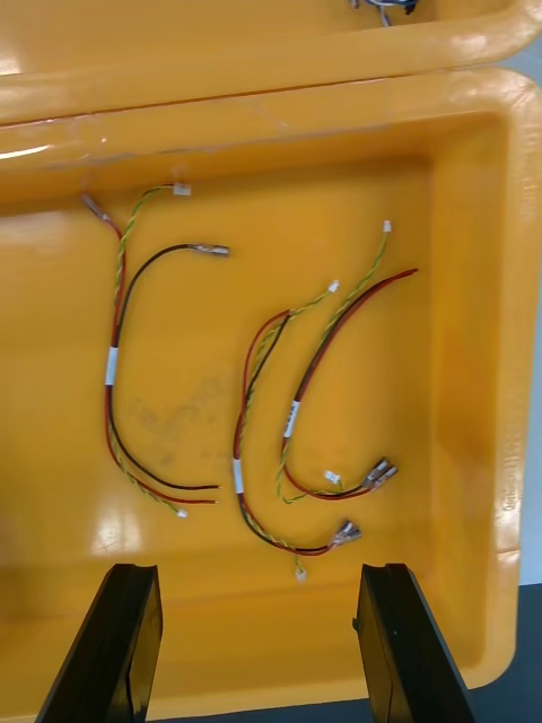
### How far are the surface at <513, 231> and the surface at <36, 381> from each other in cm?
Approximately 25.1 cm

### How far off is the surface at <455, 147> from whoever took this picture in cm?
Approximately 20.1 cm

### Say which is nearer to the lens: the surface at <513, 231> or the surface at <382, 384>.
The surface at <513, 231>

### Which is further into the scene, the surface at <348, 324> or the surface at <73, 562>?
The surface at <73, 562>

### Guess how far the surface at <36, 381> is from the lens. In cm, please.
Approximately 25.6 cm

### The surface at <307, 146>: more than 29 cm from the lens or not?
No

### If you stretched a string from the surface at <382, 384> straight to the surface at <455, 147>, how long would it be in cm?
Approximately 12.8 cm

